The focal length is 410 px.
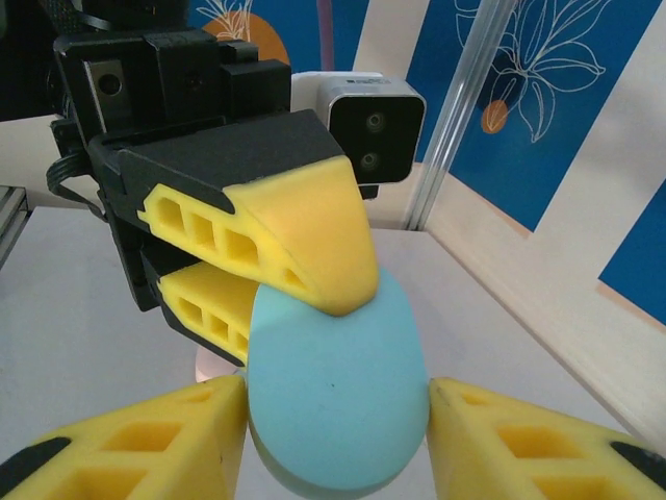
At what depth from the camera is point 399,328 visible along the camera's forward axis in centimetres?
9.5

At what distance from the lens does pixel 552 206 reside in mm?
627

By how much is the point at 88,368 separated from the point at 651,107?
2.329ft

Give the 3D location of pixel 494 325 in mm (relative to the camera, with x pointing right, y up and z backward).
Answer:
(253, -116, -628)

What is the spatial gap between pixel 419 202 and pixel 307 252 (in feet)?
2.73

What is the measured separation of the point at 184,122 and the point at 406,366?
95mm

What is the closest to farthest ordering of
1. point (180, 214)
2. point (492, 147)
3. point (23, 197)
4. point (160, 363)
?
point (180, 214) → point (160, 363) → point (23, 197) → point (492, 147)

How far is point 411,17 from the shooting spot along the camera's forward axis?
0.69 meters

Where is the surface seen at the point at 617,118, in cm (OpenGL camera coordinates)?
(38.6, 17.8, -54.5)

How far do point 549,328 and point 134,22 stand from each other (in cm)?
64.8

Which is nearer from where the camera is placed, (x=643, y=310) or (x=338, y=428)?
(x=338, y=428)

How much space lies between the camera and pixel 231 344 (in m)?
0.12

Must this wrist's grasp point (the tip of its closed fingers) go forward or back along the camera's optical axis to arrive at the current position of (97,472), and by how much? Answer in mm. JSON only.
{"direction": "back", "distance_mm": 36}

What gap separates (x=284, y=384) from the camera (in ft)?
0.27

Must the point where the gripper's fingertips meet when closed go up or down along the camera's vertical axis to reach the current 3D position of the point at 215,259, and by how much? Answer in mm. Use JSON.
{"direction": "up", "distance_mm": 31}

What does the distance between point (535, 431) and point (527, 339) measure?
61.2cm

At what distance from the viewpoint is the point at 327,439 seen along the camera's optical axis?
3.12 inches

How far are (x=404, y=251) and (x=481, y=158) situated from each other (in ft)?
0.74

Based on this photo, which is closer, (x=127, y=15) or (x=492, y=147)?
(x=127, y=15)

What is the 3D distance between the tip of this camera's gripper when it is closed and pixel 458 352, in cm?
49.5

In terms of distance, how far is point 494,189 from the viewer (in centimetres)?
73.2

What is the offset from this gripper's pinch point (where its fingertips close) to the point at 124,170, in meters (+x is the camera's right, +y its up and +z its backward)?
(-0.056, 0.055, -0.013)

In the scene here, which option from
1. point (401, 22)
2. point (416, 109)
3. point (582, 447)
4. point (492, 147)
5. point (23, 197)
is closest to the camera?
point (582, 447)

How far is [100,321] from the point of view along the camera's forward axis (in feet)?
1.45

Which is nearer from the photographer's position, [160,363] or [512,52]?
[160,363]

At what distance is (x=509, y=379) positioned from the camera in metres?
0.53

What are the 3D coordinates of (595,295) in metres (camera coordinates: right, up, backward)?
(0.365, -0.062, -0.558)
